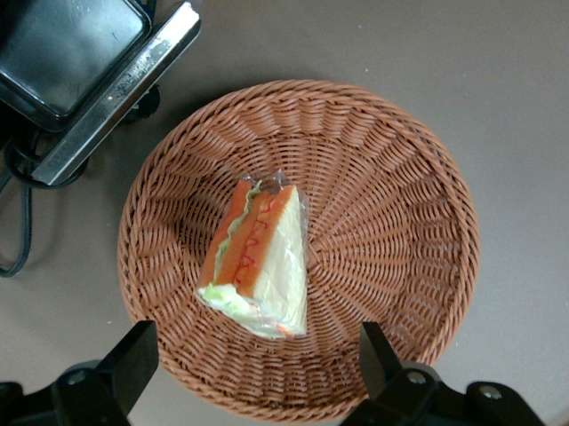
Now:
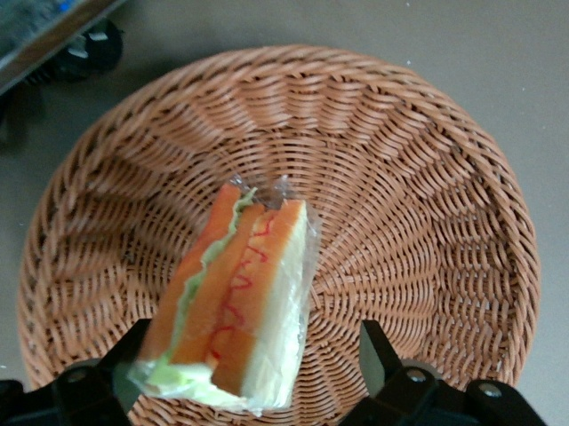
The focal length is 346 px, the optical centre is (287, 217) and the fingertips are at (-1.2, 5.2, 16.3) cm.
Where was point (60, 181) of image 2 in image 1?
[135, 192]
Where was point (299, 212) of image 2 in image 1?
[291, 194]
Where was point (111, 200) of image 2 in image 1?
[166, 200]
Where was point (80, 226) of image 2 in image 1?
[149, 220]
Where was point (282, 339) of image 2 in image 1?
[283, 276]
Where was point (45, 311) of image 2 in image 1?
[136, 277]
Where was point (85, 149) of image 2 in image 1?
[148, 169]
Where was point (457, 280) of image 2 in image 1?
[424, 232]
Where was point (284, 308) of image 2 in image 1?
[282, 256]
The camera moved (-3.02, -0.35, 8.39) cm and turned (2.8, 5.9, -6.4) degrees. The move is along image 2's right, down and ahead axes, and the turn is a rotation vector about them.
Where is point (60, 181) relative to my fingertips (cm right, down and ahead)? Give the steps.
Same point in image 1: (135, 192)
Lens distortion: small
With the camera's turn undone = (135, 192) rotated by (-2.8, -5.9, 6.4) degrees = (94, 188)
Parallax in x = 94 - 60 = 34 px
Pixels from centre = 94 - 287 = -193 px
Depth = (focal length * move right - pixels from centre * move ahead) / parallax = (346 * (-3.02) - (-193) * 8.39) / 34 = (-1044.92 - (-1619.27)) / 34 = 574.35 / 34 = 16.9 cm
Right of the camera = (x - centre x) * depth / focal length = (60 - 287) * 16.9 / 346 = -11.1 cm
Down from the camera = (y - centre y) * depth / focal length = (181 - 217) * 16.9 / 346 = -1.8 cm
From the fingertips = (right, down, depth) - fingertips = (-11.1, -1.8, 16.9) - (-1.2, 5.2, 16.3) = (-9.9, -7.0, 0.6) cm
Between the fingers? no
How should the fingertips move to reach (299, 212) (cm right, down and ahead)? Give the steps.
Same point in image 1: (291, 194)
Lens distortion: small
With the camera's turn undone = (291, 194) rotated by (-2.8, -5.9, 6.4) degrees = (257, 209)
Parallax in x = 257 - 299 = -42 px
Pixels from centre = 257 - 287 = -30 px
Depth = (focal length * move right - pixels from centre * move ahead) / parallax = (346 * (-3.02) - (-30) * 8.39) / (-42) = (-1044.92 - (-251.7)) / (-42) = -793.22 / (-42) = 18.9 cm
Right of the camera = (x - centre x) * depth / focal length = (299 - 287) * 18.9 / 346 = 0.7 cm
Down from the camera = (y - centre y) * depth / focal length = (212 - 217) * 18.9 / 346 = -0.3 cm
From the fingertips = (right, down, depth) - fingertips = (0.7, -0.3, 18.9) - (-1.2, 5.2, 16.3) = (1.9, -5.5, 2.6) cm
Between the fingers? no
